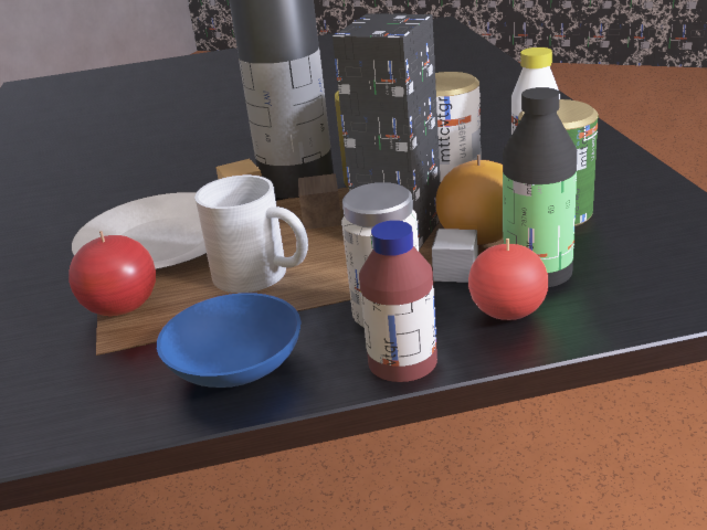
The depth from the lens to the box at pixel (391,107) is 73 cm.
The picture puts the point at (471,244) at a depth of 73 cm.
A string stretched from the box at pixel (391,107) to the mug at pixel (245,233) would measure 17 cm.
